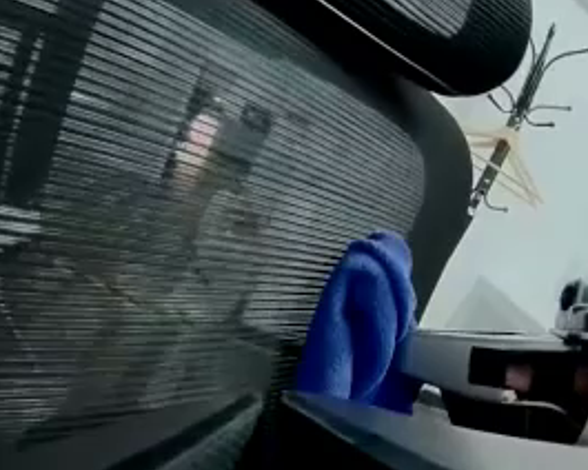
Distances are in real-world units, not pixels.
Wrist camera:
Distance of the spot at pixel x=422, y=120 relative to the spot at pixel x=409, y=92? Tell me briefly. It's about 29 mm.
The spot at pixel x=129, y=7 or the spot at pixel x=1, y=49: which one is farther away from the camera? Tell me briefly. I think the spot at pixel x=129, y=7.
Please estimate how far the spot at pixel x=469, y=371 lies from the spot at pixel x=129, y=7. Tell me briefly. My estimate is 221 mm.
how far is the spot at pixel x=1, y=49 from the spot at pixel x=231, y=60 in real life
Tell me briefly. About 92 mm, straight-line.
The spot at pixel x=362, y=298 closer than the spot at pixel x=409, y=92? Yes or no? yes
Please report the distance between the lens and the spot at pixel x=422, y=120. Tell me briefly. I'd say 247 mm.
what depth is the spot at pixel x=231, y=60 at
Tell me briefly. About 137 mm.
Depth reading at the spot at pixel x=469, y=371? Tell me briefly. 154 mm or so.
